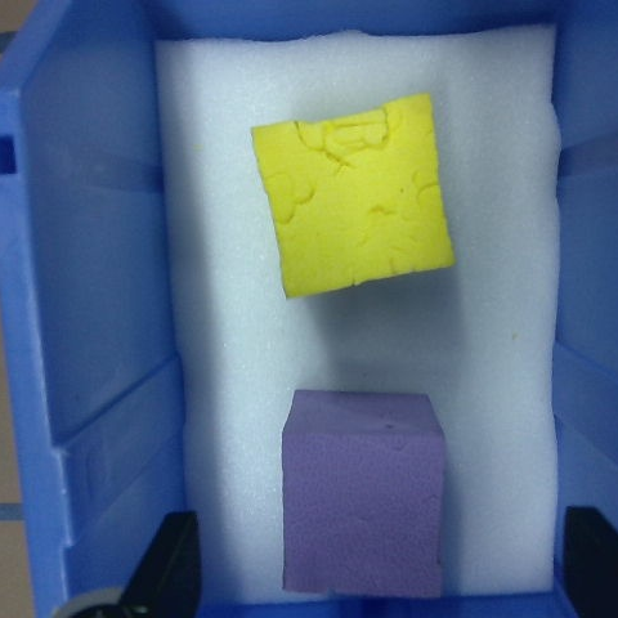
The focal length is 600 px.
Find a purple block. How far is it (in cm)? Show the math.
Location: (363, 489)
Edge pixels: (283, 492), (443, 496)
Size in pixels = √((443 − 283)² + (496 − 492)²) = 160 px
Real size ≈ 5.7 cm
Distance from the camera = focal length × real size ÷ size in pixels = 600 × 5.7 ÷ 160 = 21.4 cm
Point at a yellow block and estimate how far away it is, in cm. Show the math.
Location: (353, 193)
Edge pixels: (272, 213), (438, 179)
Size in pixels = √((438 − 272)² + (213 − 179)²) = 169 px
Real size ≈ 6.0 cm
Distance from the camera = focal length × real size ÷ size in pixels = 600 × 6.0 ÷ 169 = 21.3 cm
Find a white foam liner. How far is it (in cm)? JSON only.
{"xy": [224, 155], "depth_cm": 24.5}
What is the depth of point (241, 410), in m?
0.26
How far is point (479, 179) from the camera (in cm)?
24.0
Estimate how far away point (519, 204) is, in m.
0.24
